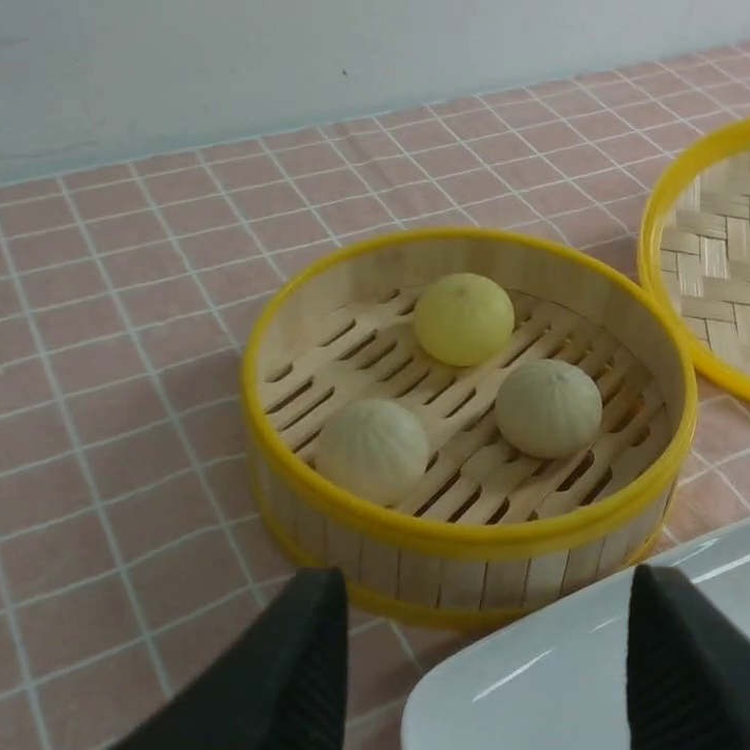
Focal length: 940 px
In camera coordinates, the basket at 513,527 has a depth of 380 mm.
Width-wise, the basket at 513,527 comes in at 204 mm.
